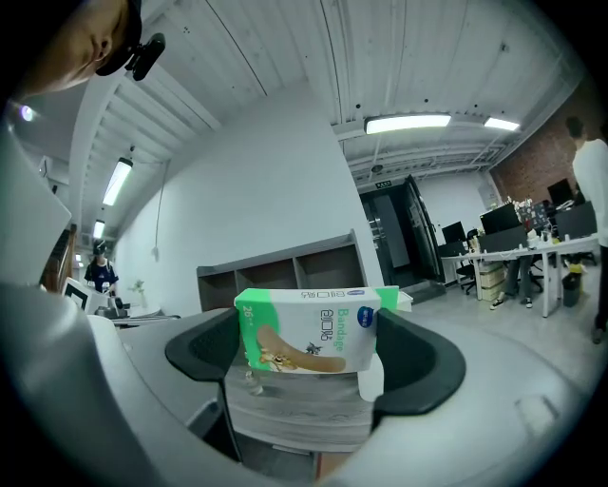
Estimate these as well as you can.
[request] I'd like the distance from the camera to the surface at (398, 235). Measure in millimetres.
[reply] About 3114 mm.
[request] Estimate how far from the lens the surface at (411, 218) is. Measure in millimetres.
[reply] Looks like 2856 mm.
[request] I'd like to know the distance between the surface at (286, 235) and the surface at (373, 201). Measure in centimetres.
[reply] Looks like 329.2 cm.
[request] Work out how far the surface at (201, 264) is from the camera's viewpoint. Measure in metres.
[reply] About 0.875 m from the camera.
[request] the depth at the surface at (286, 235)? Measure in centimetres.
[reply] About 73.6 cm from the camera.
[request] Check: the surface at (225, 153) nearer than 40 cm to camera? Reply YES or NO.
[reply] NO
